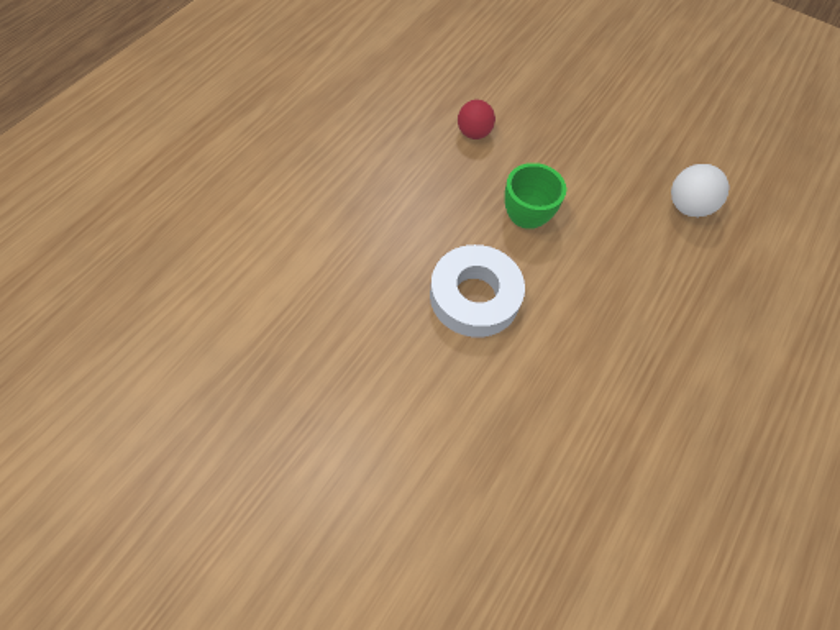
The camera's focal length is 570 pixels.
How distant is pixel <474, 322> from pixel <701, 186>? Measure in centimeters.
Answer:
Roughly 21.6 centimetres
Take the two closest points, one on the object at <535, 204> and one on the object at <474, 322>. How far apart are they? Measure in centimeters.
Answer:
Roughly 3.6 centimetres
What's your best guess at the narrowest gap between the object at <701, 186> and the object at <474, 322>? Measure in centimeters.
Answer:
Roughly 15.3 centimetres
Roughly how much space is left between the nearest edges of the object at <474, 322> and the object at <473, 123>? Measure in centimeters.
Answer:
Roughly 11.8 centimetres
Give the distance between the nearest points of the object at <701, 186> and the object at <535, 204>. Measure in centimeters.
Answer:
Roughly 9.6 centimetres
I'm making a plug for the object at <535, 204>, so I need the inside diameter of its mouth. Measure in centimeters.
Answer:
Roughly 4.0 centimetres
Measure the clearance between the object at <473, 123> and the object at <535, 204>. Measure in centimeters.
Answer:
Roughly 5.8 centimetres
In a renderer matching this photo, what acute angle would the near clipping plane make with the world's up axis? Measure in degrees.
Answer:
Roughly 63 deg
